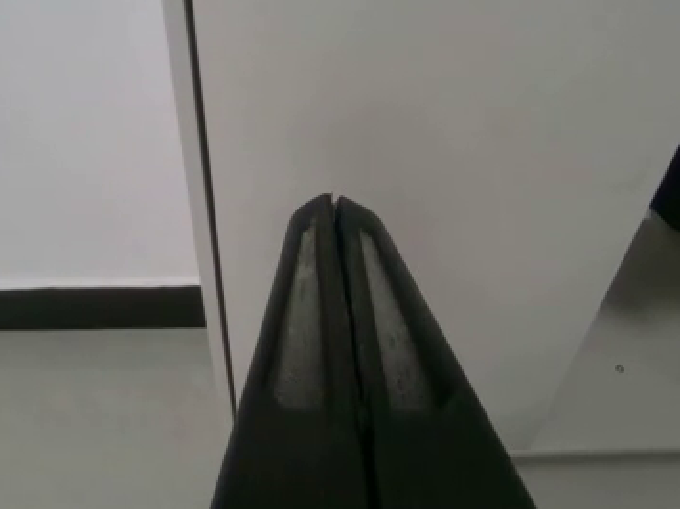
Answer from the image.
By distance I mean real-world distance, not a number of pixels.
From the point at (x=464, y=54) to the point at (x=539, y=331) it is 20.0 centimetres.
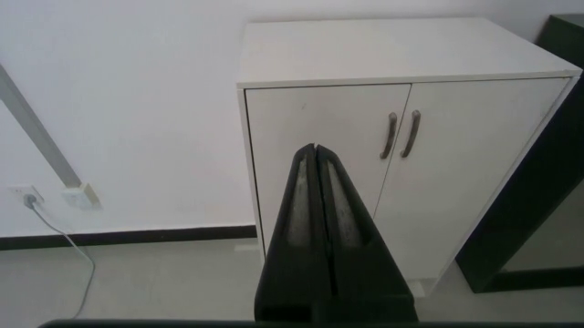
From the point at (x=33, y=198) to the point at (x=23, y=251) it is 28.8 centimetres.
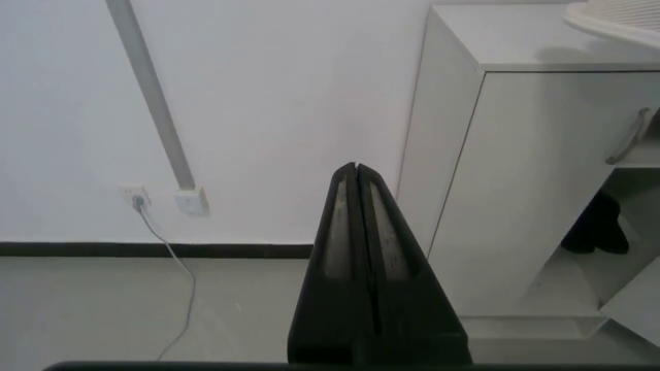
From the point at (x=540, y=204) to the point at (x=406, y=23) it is 37.1 centimetres.
